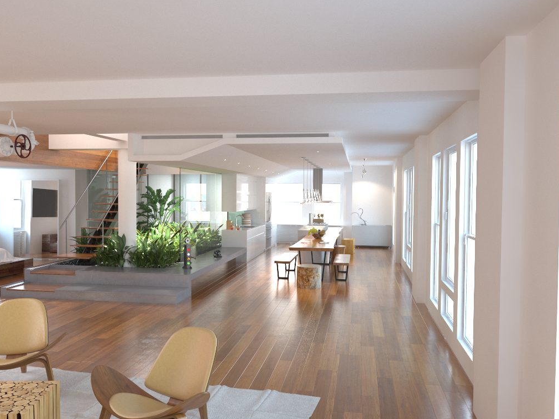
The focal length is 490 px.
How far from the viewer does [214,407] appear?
4003 mm

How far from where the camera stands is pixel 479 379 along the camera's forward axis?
3.78 meters

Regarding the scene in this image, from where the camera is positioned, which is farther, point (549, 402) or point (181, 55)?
point (181, 55)

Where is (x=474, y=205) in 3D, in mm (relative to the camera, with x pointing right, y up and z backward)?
(2018, 43, -5066)

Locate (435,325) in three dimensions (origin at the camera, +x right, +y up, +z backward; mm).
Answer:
(2099, -1561, -6572)

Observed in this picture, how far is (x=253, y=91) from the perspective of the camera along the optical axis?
434cm

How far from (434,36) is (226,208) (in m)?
9.79

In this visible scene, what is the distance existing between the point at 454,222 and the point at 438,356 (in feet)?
5.32

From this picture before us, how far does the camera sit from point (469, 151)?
5.20 metres

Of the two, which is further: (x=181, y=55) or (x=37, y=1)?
(x=181, y=55)

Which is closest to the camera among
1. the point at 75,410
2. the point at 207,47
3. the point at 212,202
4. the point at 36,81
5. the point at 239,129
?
the point at 207,47

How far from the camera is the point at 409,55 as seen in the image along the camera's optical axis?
12.0 feet

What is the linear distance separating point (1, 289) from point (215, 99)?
598 cm

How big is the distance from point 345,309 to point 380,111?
126 inches

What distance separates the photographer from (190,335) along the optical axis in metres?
3.70

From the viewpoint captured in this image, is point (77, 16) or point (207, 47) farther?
point (207, 47)

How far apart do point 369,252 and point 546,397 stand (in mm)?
12171

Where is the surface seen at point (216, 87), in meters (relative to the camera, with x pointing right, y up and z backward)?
(-0.56, 1.09, -4.39)

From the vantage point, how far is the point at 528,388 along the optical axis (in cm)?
306

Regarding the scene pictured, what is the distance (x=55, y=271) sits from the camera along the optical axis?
351 inches

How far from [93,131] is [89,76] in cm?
343

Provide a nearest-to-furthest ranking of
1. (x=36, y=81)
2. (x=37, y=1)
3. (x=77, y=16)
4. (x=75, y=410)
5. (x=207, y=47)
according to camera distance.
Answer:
(x=37, y=1)
(x=77, y=16)
(x=207, y=47)
(x=75, y=410)
(x=36, y=81)

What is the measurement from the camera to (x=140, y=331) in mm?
6185
